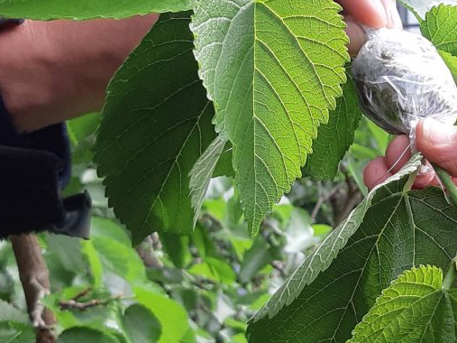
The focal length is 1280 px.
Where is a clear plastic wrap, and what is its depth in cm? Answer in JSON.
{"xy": [403, 81], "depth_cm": 64.8}
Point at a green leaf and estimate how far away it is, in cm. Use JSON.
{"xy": [269, 72], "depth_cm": 55.3}
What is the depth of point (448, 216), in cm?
60.2
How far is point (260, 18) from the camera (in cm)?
55.8
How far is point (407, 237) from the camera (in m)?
0.604
